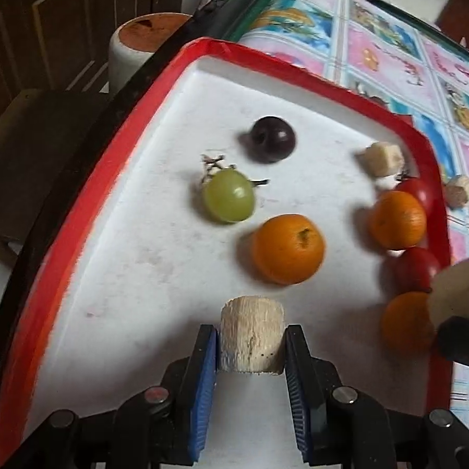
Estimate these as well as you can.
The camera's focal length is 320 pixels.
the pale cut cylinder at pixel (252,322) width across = 23 mm
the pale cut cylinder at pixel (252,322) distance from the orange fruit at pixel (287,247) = 44 mm
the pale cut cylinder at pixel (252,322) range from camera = 109 mm
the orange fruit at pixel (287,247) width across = 33 mm
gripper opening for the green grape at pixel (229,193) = 25 mm
